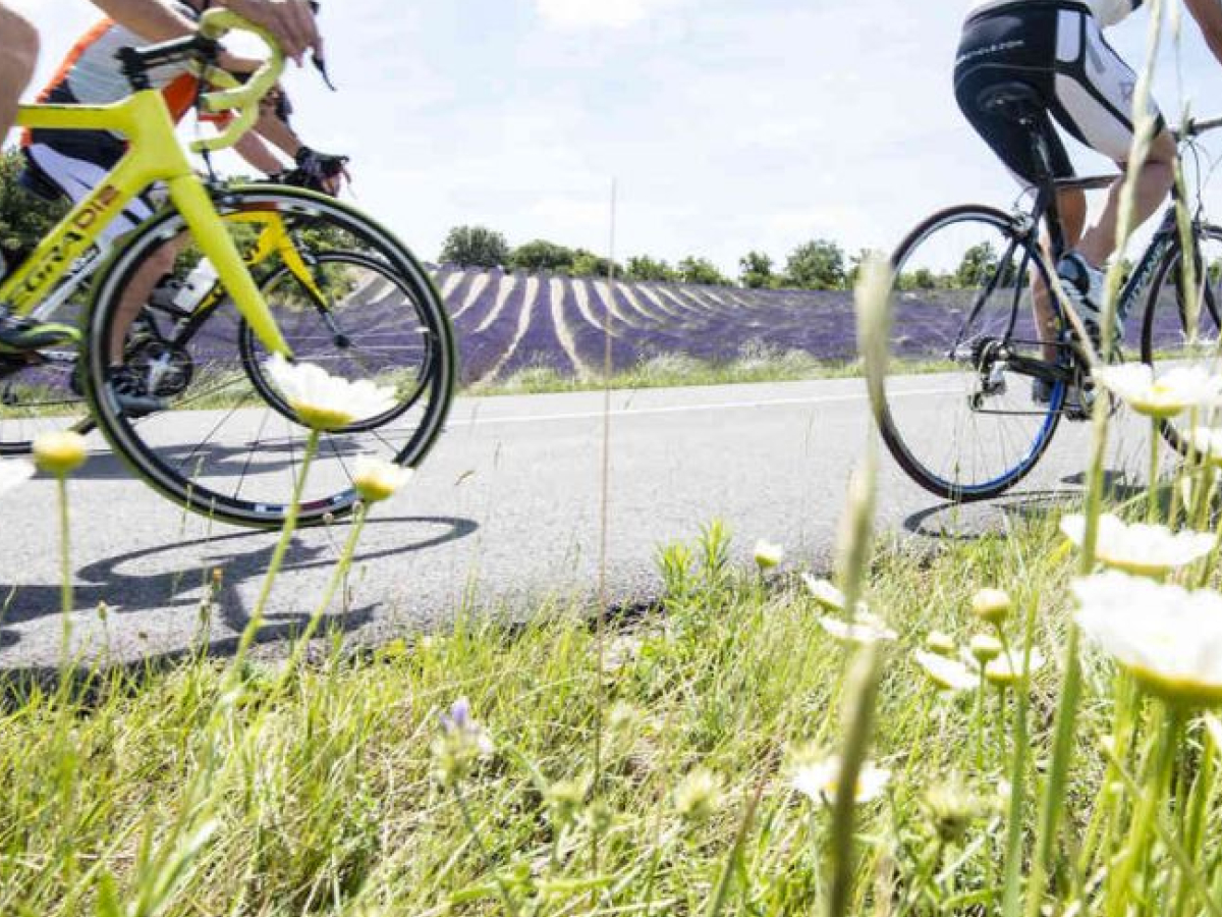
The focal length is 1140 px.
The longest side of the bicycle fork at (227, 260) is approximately 1.2 ft.
